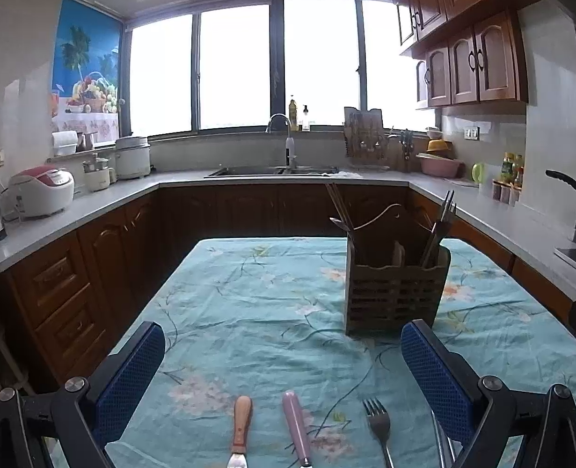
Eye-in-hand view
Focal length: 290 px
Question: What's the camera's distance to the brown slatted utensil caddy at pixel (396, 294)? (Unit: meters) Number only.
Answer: 0.404

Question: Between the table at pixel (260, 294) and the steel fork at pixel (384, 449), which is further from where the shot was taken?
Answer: table

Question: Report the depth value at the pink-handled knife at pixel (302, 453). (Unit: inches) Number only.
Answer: 8.5

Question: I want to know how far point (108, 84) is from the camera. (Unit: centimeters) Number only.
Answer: 196.2

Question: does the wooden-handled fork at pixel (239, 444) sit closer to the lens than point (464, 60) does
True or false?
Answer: true

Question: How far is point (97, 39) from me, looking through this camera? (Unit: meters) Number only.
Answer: 1.682

